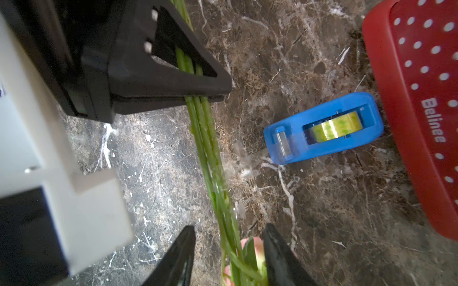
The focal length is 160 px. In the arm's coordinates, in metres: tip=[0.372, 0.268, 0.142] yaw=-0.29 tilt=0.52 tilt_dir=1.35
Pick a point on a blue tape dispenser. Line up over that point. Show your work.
Blue tape dispenser: pixel (322, 129)
Going straight down, the gripper lands at: (230, 225)
Error right in the image ≈ 0.095 m
Error up in the image ≈ 0.068 m
Image right, in the arm's axes = (cos(yaw), sin(yaw)) = (cos(-0.29), sin(-0.29)) = (0.958, -0.286)
Image up, in the arm's axes = (-sin(yaw), cos(yaw)) = (0.286, 0.958)
Move = error right × image right + error up × image up = 0.095 × (0.958, -0.286) + 0.068 × (0.286, 0.958) = (0.110, 0.038) m
Goal = tip + move = (0.372, 0.268) + (0.110, 0.038) = (0.482, 0.306) m
Distance to move = √(0.110² + 0.038²) = 0.116 m
Lined up to begin with (within 0.02 m)? 0.116 ≥ 0.02, so no
